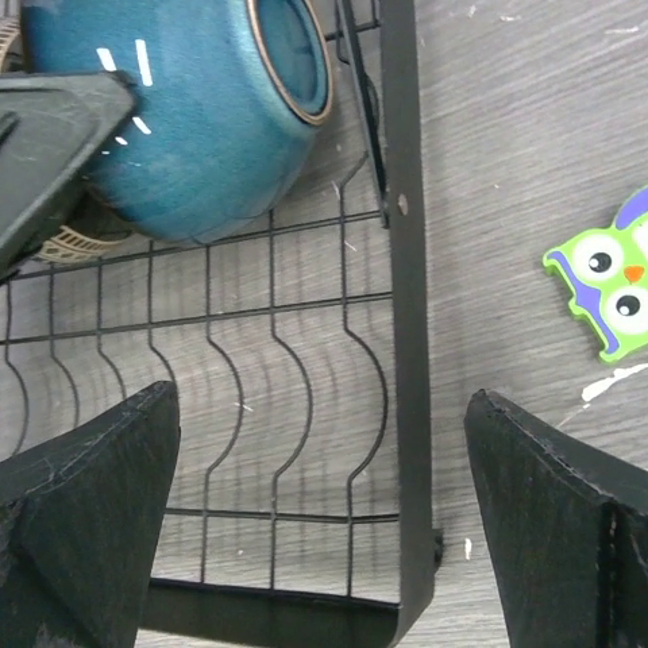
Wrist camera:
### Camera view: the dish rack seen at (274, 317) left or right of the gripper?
left

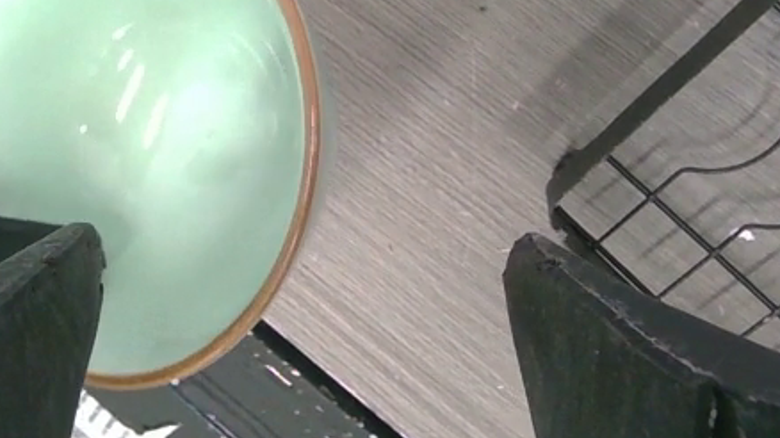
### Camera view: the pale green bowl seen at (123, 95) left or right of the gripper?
left

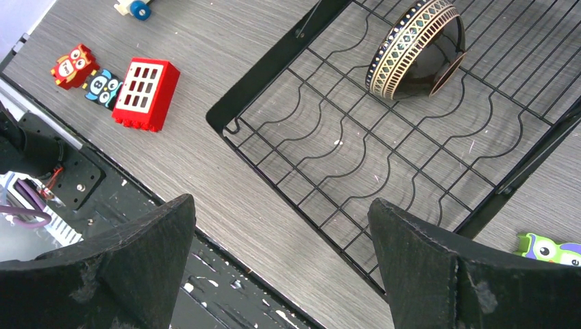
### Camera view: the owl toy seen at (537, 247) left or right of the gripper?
right

